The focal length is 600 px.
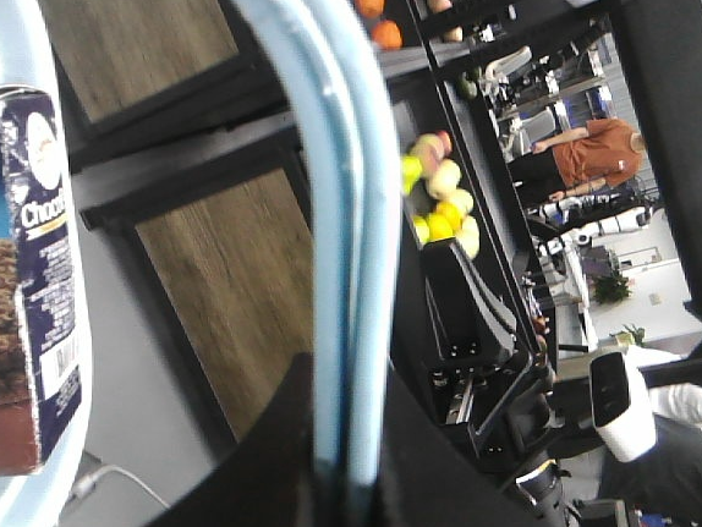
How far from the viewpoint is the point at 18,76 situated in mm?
193

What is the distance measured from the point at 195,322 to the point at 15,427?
46.56 inches

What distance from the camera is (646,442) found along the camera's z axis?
0.388 metres

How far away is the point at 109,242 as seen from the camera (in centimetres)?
139.4

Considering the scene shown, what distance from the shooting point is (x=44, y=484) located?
229 millimetres

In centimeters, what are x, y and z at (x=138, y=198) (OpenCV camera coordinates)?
(-46.5, -14.2, 131.0)

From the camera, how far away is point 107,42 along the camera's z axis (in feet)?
3.962

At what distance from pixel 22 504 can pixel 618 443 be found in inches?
12.72

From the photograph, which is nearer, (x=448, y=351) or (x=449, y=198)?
(x=448, y=351)

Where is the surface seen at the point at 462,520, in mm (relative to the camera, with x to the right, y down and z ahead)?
(12, 27, 64)

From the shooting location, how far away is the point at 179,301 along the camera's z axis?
4.430 ft

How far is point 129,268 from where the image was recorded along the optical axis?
4.747ft

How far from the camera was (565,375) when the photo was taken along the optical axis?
1.324 feet

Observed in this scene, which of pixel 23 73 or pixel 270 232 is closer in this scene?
pixel 23 73

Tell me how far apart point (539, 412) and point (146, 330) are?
1215mm

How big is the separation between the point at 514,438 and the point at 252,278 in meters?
0.936

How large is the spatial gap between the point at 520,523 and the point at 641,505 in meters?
2.465

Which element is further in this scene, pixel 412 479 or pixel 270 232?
pixel 270 232

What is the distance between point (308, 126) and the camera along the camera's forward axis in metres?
0.076

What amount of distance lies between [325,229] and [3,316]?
160 mm

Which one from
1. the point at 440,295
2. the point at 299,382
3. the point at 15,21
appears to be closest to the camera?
the point at 299,382

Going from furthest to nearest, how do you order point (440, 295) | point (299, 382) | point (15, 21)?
1. point (440, 295)
2. point (15, 21)
3. point (299, 382)

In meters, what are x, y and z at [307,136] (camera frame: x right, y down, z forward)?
(-0.006, -0.016, 0.077)
